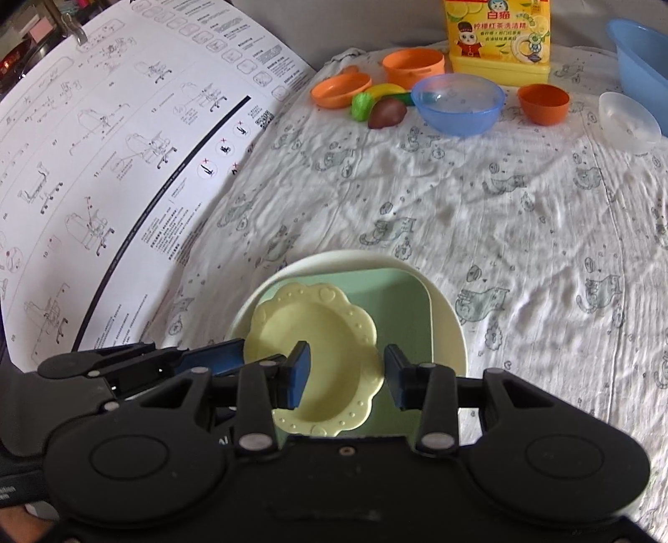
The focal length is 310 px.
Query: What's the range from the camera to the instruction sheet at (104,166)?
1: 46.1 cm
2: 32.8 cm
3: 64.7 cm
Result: 2
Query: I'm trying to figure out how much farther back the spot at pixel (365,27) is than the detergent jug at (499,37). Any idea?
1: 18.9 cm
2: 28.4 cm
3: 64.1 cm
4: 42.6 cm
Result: 1
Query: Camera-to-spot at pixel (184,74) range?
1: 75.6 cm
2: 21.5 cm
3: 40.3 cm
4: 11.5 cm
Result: 3
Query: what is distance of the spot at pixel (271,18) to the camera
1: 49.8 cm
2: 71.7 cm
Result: 1
